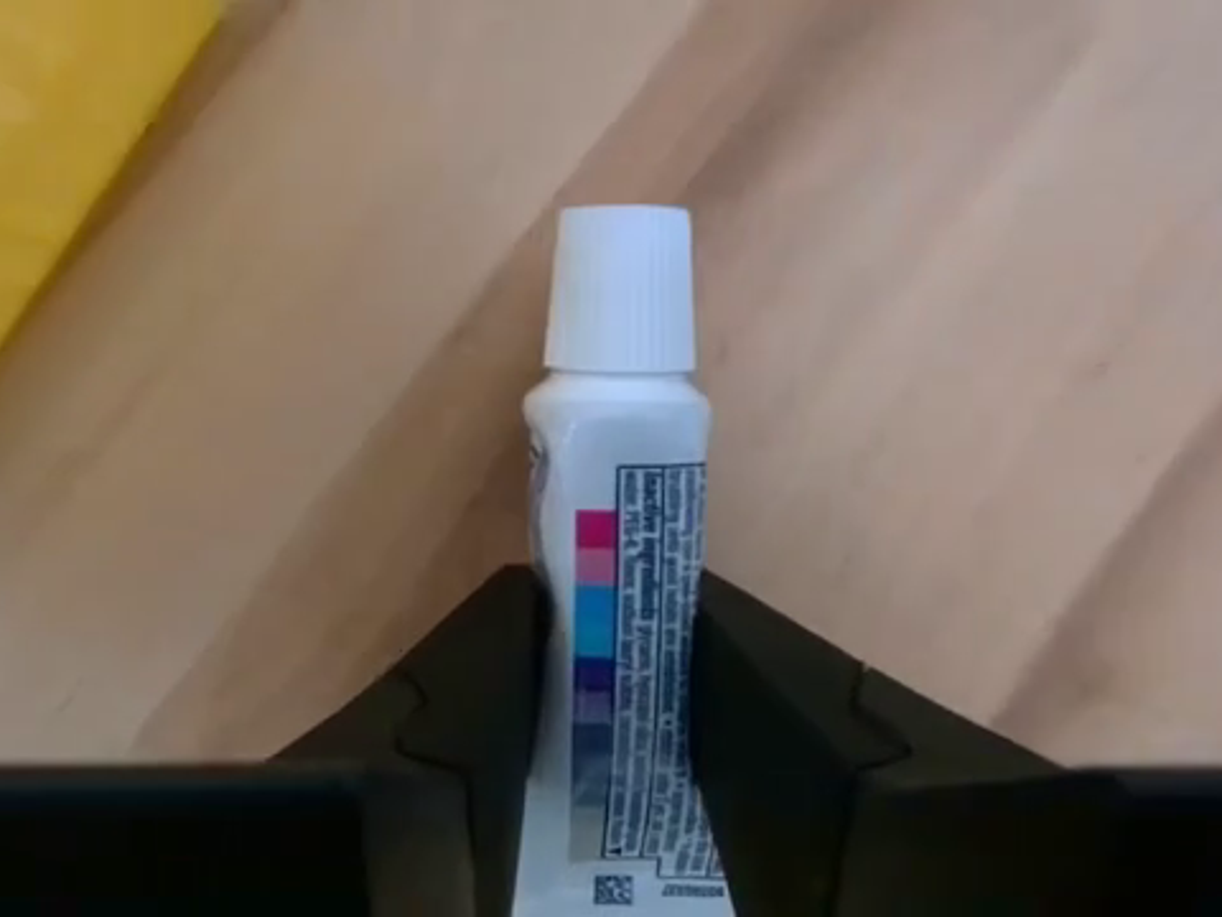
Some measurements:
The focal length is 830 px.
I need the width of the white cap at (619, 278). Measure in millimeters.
about 15mm

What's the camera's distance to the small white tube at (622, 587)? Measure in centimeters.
about 8.7cm

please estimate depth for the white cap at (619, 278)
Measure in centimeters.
about 8.5cm

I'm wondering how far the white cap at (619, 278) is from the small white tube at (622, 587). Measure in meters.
about 0.032m

